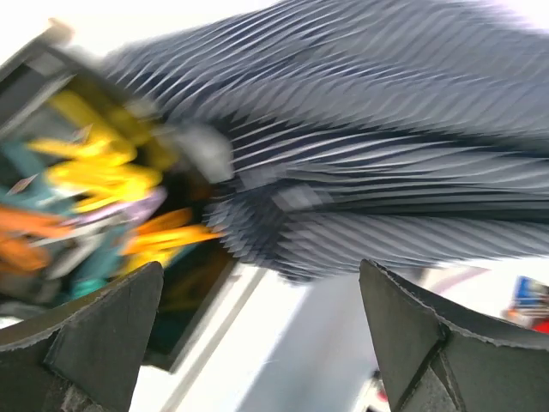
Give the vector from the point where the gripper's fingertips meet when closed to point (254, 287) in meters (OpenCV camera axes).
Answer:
(-0.022, 0.069, 0.248)

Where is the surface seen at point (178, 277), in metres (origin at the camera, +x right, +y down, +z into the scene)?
(-0.081, 0.055, 0.266)

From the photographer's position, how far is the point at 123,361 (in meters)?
0.108

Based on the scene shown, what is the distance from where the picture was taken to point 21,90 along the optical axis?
6.53 inches

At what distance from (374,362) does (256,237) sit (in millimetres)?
667

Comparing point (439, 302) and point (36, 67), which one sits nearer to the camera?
point (439, 302)

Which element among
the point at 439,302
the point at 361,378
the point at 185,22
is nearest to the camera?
the point at 439,302

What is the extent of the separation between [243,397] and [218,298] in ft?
0.803

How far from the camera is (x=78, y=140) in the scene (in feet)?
0.696

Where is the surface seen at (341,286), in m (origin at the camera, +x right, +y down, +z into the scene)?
(0.104, 0.130, 0.562)

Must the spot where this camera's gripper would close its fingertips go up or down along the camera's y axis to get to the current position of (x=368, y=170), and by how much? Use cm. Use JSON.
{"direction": "up", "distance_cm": 4.7}

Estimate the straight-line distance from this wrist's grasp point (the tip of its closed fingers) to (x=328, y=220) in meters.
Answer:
0.087

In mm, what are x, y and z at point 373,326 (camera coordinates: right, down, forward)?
(36, 45, 126)

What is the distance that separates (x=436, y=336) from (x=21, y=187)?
22.5 centimetres

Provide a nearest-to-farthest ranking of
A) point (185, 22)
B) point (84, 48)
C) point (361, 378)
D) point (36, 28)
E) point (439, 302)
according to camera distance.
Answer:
point (439, 302), point (36, 28), point (84, 48), point (185, 22), point (361, 378)

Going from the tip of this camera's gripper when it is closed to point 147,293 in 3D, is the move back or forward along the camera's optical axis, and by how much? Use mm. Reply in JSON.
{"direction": "back", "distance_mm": 19}

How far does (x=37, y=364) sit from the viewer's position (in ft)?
0.228

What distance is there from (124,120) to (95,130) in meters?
0.020

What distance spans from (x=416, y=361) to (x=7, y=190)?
22.3 centimetres

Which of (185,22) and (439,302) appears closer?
(439,302)

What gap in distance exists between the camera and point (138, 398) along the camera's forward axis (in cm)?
30.5

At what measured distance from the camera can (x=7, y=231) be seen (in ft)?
0.624

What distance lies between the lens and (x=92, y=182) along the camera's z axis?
0.219m

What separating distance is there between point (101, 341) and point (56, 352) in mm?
20

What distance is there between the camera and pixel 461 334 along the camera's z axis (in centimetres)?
6.9

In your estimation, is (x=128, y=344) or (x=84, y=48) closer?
(x=128, y=344)

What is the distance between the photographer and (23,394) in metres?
0.066
